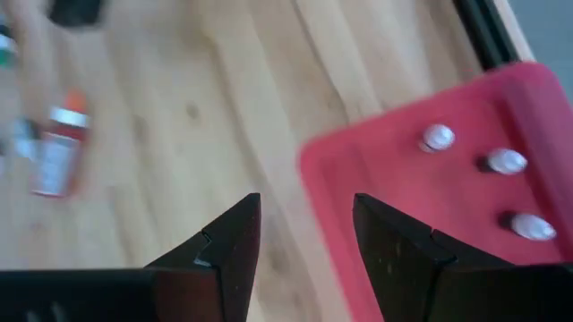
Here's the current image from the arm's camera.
Query: If the arm adds an item to the left end of the row formed by the white cap located at 530,226 and the small white-capped bottle located at 439,139, which one does it go next to, the small white-capped bottle located at 439,139 or the white cap located at 530,226?
Result: the small white-capped bottle
Query: To slide the small white-capped bottle located at 439,139 until it touches the white cap located at 530,226, which way, right or left, must the small white-capped bottle located at 439,139 be pushed as seen in the image?
Result: right
